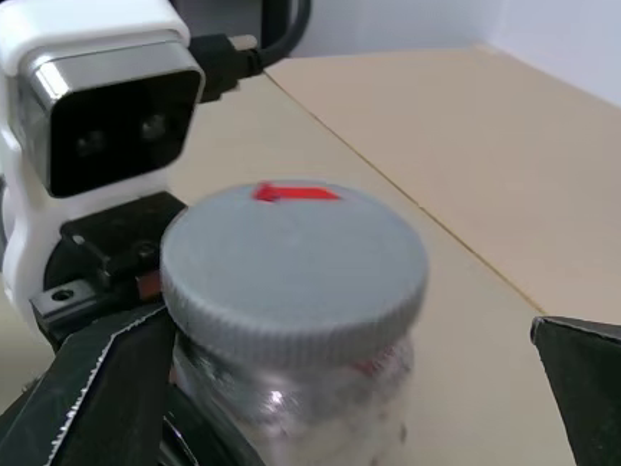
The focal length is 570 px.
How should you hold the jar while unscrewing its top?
Steady the body firmly without squeezing too hard.

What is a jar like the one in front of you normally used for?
It's normally used for storing things, such as food or small items.

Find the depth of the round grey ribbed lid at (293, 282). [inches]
3.7 inches

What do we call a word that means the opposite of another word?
A word that means the opposite of another is called an antonym.

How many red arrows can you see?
I can see one red arrow.

